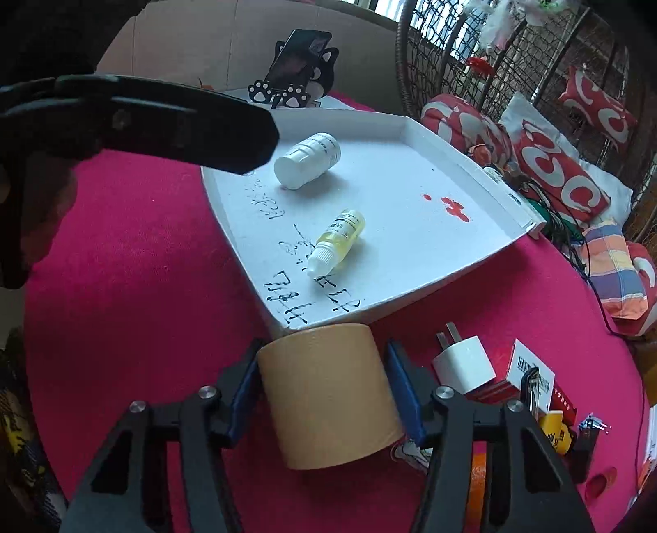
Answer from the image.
### Please tell me the depth of the spot at (177, 330) as seen from the camera.
Roughly 123 millimeters.

### Estimate how far from the lens the spot at (233, 205) is.
Roughly 188 millimeters.

### Where in the image can you see a white bottle?
(308, 160)

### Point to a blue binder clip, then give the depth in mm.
I can't see the blue binder clip here.

### Give the pixel coordinates of a tan tape roll.
(329, 394)

### Is the spot at (288, 435) more in the foreground than the white charger plug at (464, 365)?
Yes.

